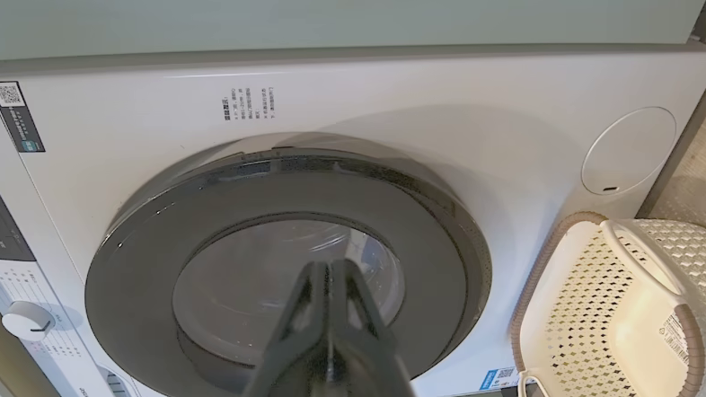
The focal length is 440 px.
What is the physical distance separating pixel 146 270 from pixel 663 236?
1.712 feet

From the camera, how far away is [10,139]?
340 mm

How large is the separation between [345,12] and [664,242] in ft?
1.24

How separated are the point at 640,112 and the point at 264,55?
0.38 m

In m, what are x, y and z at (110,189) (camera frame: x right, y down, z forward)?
(-0.222, -0.008, 0.386)

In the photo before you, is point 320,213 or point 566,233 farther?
point 566,233

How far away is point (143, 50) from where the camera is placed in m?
0.32

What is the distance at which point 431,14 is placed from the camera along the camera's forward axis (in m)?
0.36

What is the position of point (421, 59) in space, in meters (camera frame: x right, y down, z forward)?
(0.057, -0.117, 0.378)

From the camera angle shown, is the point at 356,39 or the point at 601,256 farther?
the point at 601,256

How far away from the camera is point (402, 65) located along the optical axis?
377 millimetres

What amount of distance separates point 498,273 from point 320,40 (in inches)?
15.07

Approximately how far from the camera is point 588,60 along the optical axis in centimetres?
41.0

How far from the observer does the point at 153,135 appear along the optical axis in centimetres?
36.5

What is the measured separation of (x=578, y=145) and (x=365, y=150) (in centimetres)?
23.0

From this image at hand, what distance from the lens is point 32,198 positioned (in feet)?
1.23

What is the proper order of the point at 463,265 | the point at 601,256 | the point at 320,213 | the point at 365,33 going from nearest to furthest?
the point at 365,33
the point at 320,213
the point at 463,265
the point at 601,256

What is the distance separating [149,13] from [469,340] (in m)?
0.58

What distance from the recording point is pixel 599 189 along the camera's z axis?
0.52m

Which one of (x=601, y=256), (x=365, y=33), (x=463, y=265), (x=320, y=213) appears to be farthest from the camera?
(x=601, y=256)

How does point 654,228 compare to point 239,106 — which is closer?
point 239,106

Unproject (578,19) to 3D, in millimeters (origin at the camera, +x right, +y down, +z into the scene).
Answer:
(193, -153, 384)

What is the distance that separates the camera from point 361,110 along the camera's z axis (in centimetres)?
39.4
